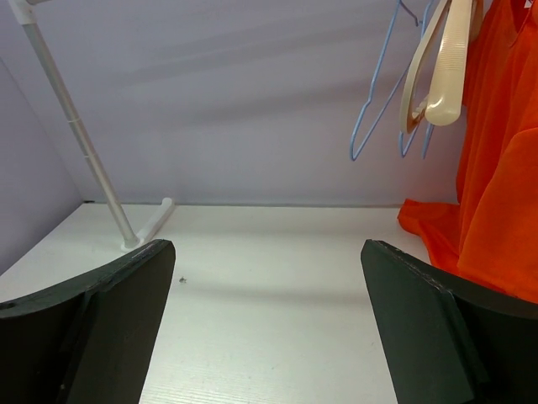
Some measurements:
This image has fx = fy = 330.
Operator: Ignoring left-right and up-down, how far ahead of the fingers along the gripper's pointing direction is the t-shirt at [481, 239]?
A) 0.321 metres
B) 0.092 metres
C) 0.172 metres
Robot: B)
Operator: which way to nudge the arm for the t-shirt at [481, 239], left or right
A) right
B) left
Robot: A)
